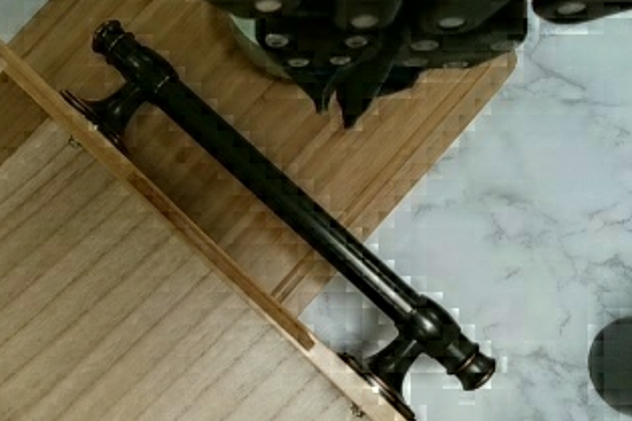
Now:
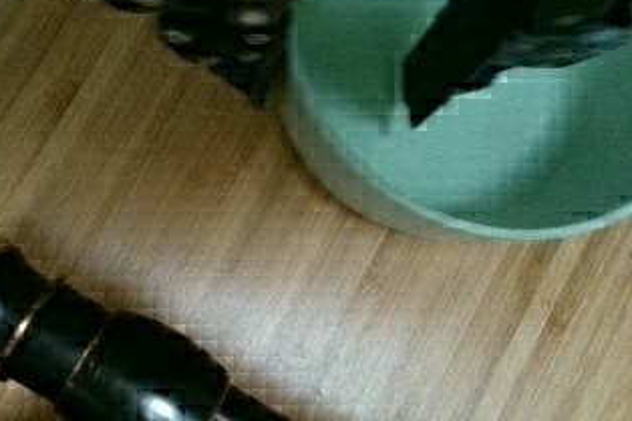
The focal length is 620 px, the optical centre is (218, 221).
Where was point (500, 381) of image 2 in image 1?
[308, 152]
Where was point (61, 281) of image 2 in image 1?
[129, 32]
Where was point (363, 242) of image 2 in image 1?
[261, 84]
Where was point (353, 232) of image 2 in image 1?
[258, 78]
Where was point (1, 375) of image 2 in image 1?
[105, 59]
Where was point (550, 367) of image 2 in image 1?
[332, 151]
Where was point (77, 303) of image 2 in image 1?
[133, 42]
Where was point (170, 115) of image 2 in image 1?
[191, 15]
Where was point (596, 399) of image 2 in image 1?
[350, 169]
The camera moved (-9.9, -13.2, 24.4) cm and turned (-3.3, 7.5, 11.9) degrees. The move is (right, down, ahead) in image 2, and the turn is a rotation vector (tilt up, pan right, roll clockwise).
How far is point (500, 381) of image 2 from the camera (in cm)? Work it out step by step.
Same point in image 1: (308, 152)
Lens distortion: small
With the camera's turn undone = (308, 152) rotated by (3.3, -7.5, -11.9) degrees = (207, 108)
Parallax in x = 207 − 500 = -293 px
Pixels from centre = 207 − 218 = -11 px
Depth = (focal length × move right − pixels from centre × move ahead) / parallax = (620 × (-9.9) − (-11) × 24.4) / (-293) = (-6138 − (-268.4)) / (-293) = -5869.6 / (-293) = 20.0 cm
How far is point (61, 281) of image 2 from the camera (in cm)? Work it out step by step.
Same point in image 1: (129, 32)
Lens distortion: small
With the camera's turn undone = (129, 32) rotated by (3.3, -7.5, -11.9) degrees = (-1, 18)
Parallax in y = 18 − 281 = -263 px
Pixels from centre = 18 − 221 = -203 px
Depth = (focal length × move down − pixels from centre × move ahead) / parallax = (620 × (-13.2) − (-203) × 24.4) / (-263) = (-8184 − (-4953.2)) / (-263) = -3230.8 / (-263) = 12.3 cm
